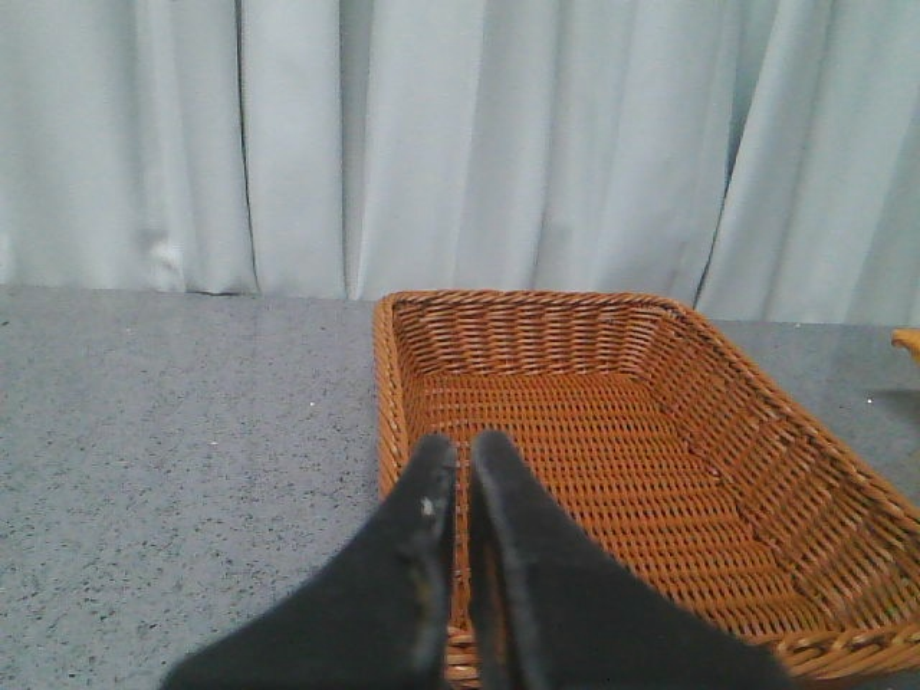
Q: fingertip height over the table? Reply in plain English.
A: The drop is 0.18 m.
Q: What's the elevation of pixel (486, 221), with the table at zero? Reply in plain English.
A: Its height is 0.09 m.
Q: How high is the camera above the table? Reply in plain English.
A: The camera is at 0.26 m.
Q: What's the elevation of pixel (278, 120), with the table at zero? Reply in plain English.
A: It's 0.16 m up.
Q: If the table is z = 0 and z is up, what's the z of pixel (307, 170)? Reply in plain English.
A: It's 0.12 m up.
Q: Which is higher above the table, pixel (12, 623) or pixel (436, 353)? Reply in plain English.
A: It's pixel (436, 353).
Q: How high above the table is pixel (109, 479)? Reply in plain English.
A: Its height is 0.00 m.
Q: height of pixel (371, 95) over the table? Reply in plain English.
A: Its height is 0.19 m.
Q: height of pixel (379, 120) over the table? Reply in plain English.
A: It's 0.17 m up.
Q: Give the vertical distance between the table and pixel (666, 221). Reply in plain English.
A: Its height is 0.10 m.
